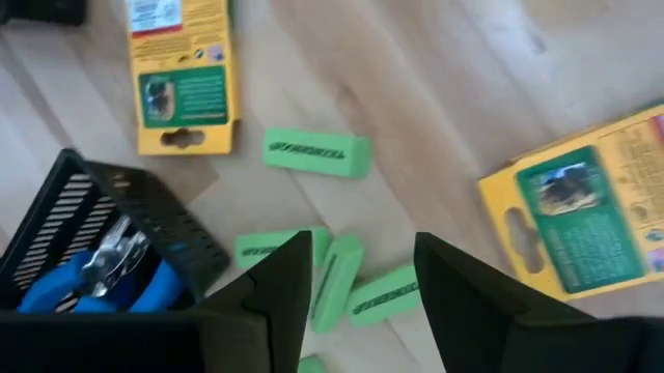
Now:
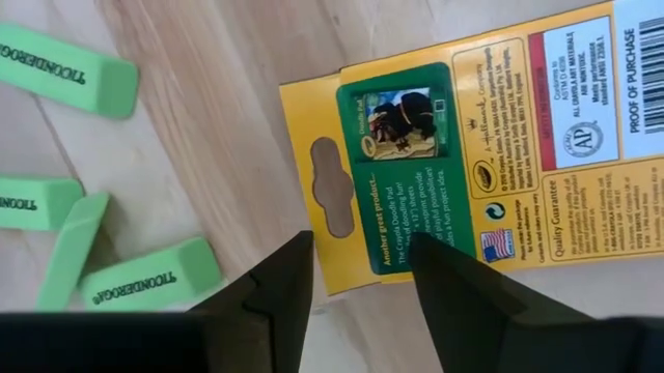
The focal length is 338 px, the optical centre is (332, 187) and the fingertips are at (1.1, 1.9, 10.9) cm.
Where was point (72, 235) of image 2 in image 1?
[345, 264]
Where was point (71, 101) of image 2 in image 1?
[329, 171]
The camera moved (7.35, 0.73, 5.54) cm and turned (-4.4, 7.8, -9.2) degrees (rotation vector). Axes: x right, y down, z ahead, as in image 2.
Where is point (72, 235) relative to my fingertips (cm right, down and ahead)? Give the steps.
Match in image 1: (345, 264)
Lens distortion: small
Without the rotation = (345, 264) rotated by (4.4, -7.8, 9.2) degrees = (289, 235)
Shift in x = 289 − 72 = 217 px
Pixels from centre = 289 − 332 = -43 px
Depth = (focal length × move right − pixels from centre × move ahead) / shift = (338 × 7.35 − (-43) × 5.54) / 217 = (2484.3 − (-238.22)) / 217 = 2722.52 / 217 = 12.5 cm
Right of the camera = (x − centre x) × depth / focal length = (72 − 332) × 12.5 / 338 = -9.6 cm
Down from the camera = (y − centre y) × depth / focal length = (235 − 187) × 12.5 / 338 = 1.8 cm
From the fingertips = (right, down, depth) − fingertips = (-9.6, 1.8, 12.5) − (1.1, 1.9, 10.9) = (-10.7, -0.1, 1.6) cm
If I closed now, would that point be between the fingertips? no
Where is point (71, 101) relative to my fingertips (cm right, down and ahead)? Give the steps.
Match in image 1: (329, 171)
Lens distortion: small
Without the rotation = (329, 171) rotated by (4.4, -7.8, 9.2) degrees = (287, 141)
Shift in x = 287 − 71 = 216 px
Pixels from centre = 287 − 332 = -45 px
Depth = (focal length × move right − pixels from centre × move ahead) / shift = (338 × 7.35 − (-45) × 5.54) / 216 = (2484.3 − (-249.3)) / 216 = 2733.6 / 216 = 12.7 cm
Right of the camera = (x − centre x) × depth / focal length = (71 − 332) × 12.7 / 338 = -9.8 cm
Down from the camera = (y − centre y) × depth / focal length = (101 − 187) × 12.7 / 338 = -3.2 cm
From the fingertips = (right, down, depth) − fingertips = (-9.8, -3.2, 12.7) − (1.1, 1.9, 10.9) = (-10.9, -5.1, 1.8) cm
If I closed now, would that point be between the fingertips? no
